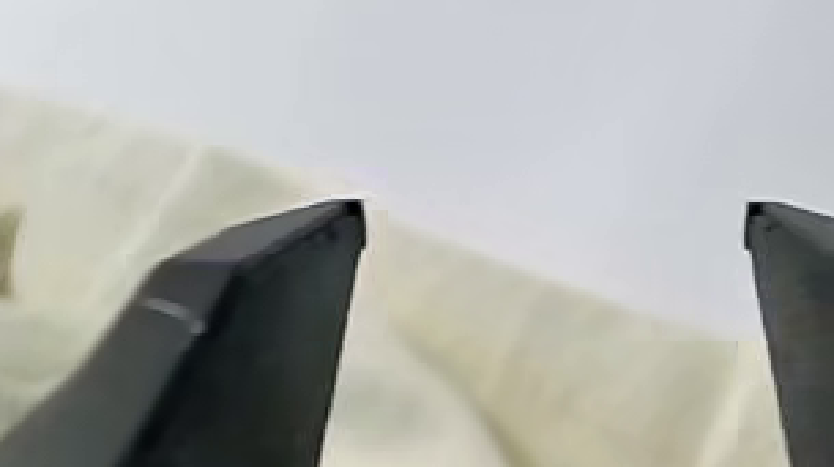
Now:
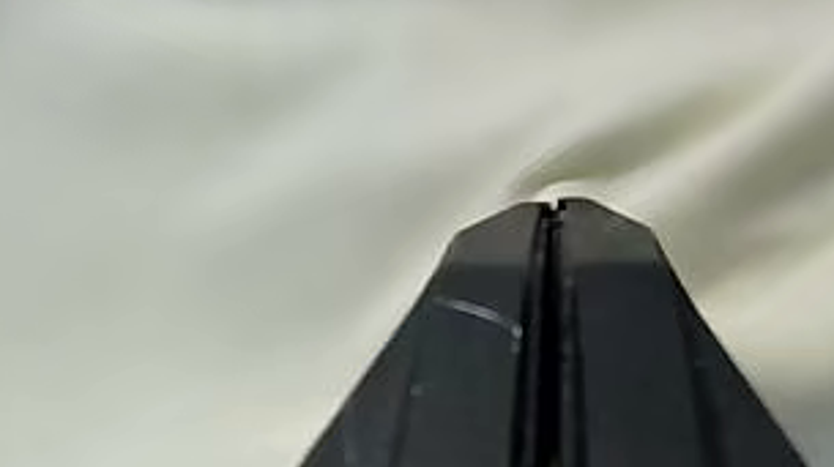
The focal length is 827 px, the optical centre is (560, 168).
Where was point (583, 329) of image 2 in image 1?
on the gripper
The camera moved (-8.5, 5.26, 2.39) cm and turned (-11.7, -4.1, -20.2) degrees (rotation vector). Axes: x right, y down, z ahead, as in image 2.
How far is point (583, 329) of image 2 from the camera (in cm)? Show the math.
Match in image 1: it moves with the camera, so can't triangulate
Depth by eye ≈ 6.9 cm
